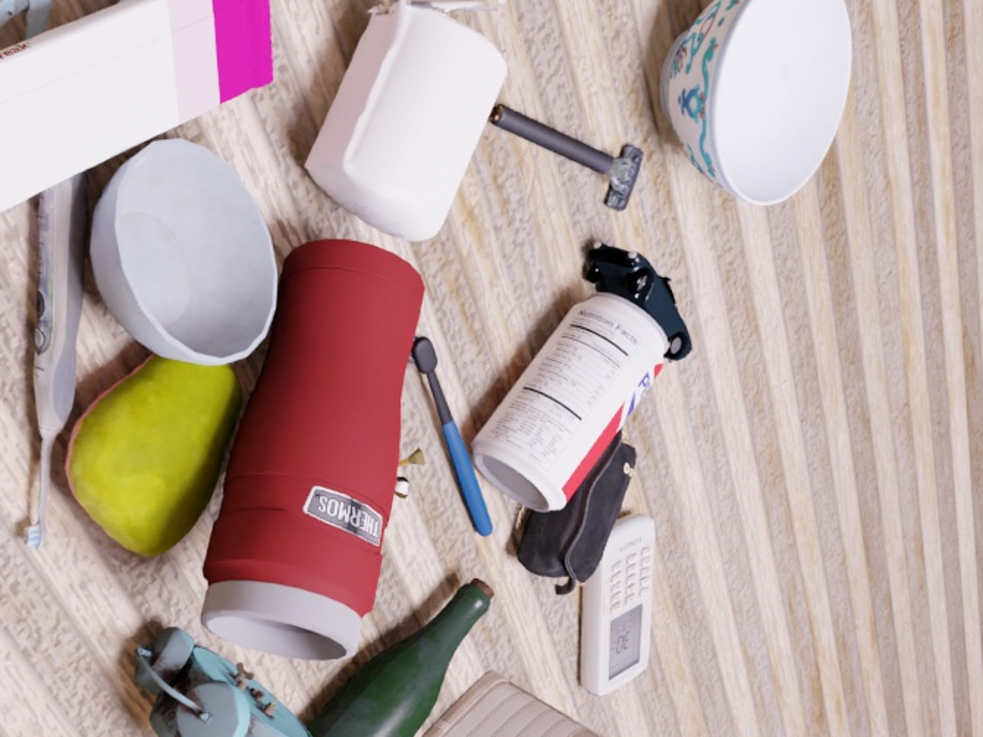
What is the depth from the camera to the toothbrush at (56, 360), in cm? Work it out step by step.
Edge pixels: (56, 185), (41, 542)
Actual span across the view ≈ 16.9 cm
Span in the image = √((56 - 41)² + (542 - 185)²) = 357 px
Focal length ≈ 1350 px
Depth = focal length × actual span / span in the image = 1350 × 16.9 / 357 = 63.9 cm
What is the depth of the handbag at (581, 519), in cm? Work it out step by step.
Edge pixels: (516, 555), (636, 451)
Actual span across the view ≈ 10.8 cm
Span in the image = √((636 - 516)² + (555 - 451)²) = 159 px
Depth = focal length × actual span / span in the image = 1350 × 10.8 / 159 = 91.7 cm
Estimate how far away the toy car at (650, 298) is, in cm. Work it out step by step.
Edge pixels: (589, 249), (693, 347)
Actual span across the view ≈ 9.5 cm
Span in the image = √((693 - 589)² + (347 - 249)²) = 143 px
Depth = focal length × actual span / span in the image = 1350 × 9.5 / 143 = 89.7 cm
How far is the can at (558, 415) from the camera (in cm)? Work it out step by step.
Edge pixels: (641, 308), (503, 494)
Actual span across the view ≈ 14.7 cm
Span in the image = √((641 - 503)² + (494 - 308)²) = 232 px
Depth = focal length × actual span / span in the image = 1350 × 14.7 / 232 = 85.5 cm
